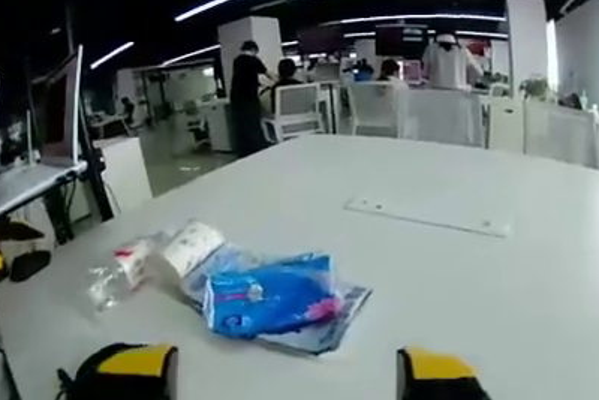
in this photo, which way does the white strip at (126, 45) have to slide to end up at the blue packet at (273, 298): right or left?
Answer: Right
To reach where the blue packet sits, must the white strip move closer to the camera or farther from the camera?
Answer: Closer
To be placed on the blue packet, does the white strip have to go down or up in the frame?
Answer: Down
